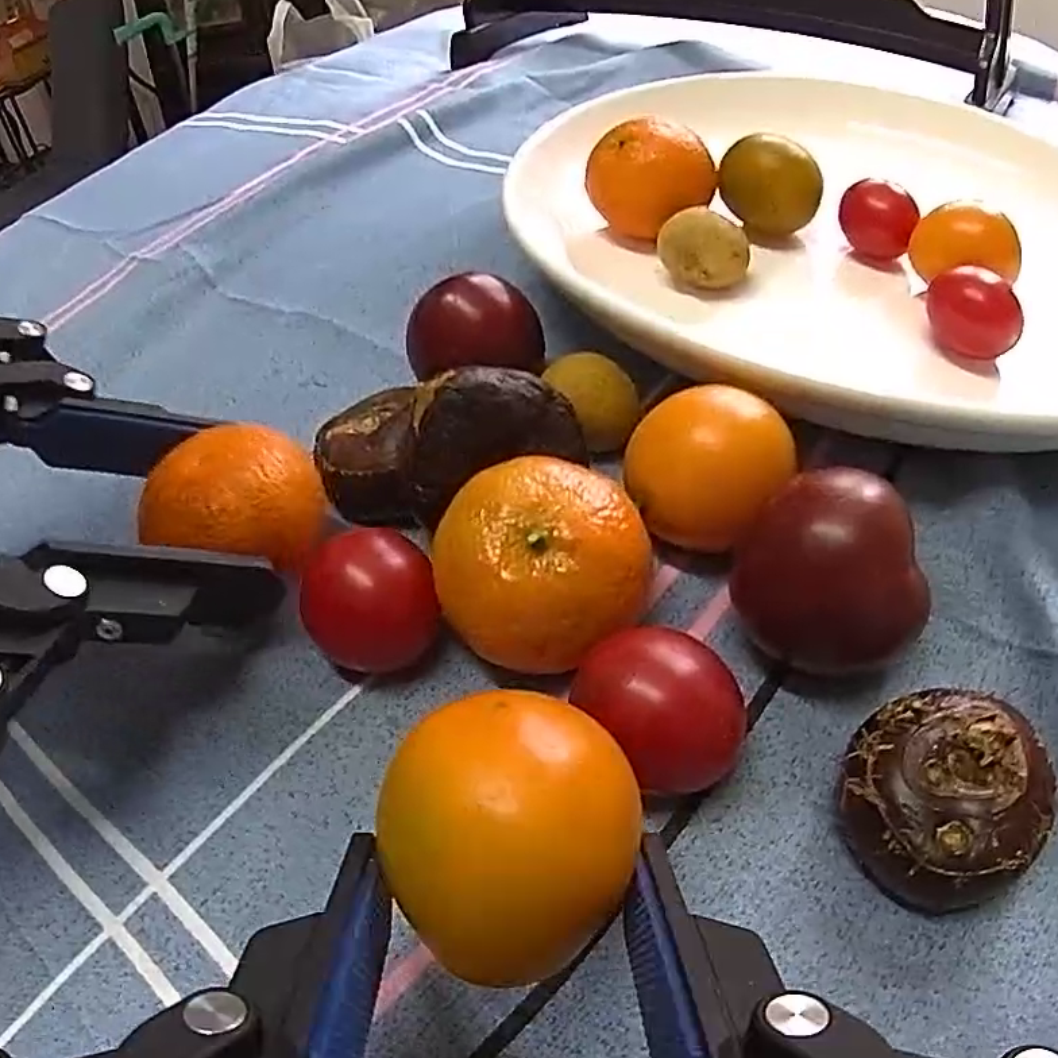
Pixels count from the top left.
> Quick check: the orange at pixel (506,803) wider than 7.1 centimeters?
no
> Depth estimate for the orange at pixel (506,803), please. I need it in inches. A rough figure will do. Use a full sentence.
The z-distance from the camera to the orange at pixel (506,803) is 4 inches.
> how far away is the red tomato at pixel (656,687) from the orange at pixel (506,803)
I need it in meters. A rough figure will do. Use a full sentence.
The orange at pixel (506,803) and the red tomato at pixel (656,687) sit about 0.05 meters from each other.
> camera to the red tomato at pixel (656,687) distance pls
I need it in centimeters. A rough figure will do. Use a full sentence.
The camera is separated from the red tomato at pixel (656,687) by 14 centimeters.
